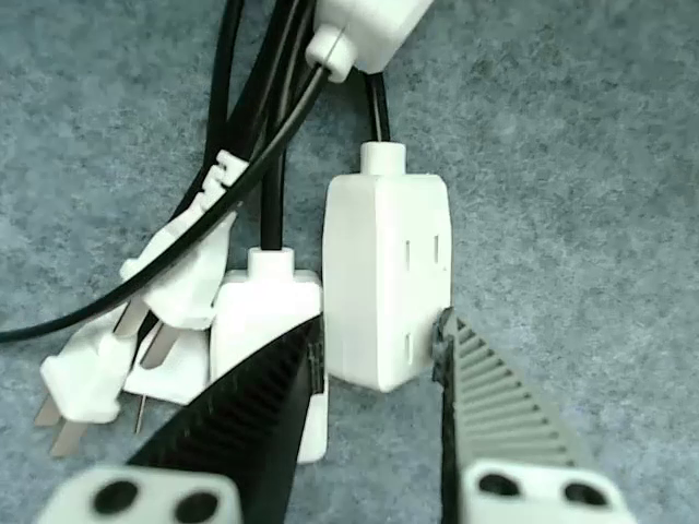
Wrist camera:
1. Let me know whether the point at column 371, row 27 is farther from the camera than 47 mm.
Yes
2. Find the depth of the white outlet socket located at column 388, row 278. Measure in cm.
Roughly 10.9 cm from the viewpoint.
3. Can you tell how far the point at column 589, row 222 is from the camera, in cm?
About 13.3 cm.
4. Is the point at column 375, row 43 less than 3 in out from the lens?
No
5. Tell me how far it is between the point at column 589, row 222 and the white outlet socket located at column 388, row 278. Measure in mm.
About 62 mm.
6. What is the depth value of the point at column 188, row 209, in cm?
The point at column 188, row 209 sits about 11.1 cm away.
